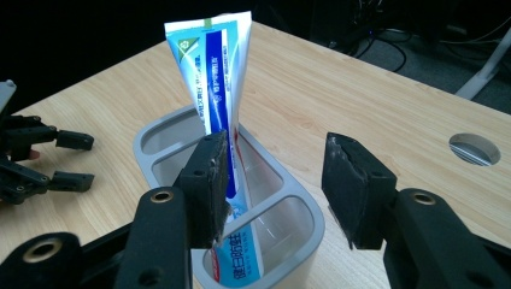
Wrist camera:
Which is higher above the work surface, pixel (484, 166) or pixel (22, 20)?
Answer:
Pixel (22, 20)
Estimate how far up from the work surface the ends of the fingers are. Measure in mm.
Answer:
164 mm
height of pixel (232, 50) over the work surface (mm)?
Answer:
168 mm
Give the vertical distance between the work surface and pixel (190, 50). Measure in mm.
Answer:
168 mm
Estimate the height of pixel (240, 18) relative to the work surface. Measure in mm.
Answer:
180 mm
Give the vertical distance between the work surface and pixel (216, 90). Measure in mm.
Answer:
154 mm
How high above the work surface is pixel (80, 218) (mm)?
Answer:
0 mm
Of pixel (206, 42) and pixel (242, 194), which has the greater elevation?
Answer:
Pixel (206, 42)
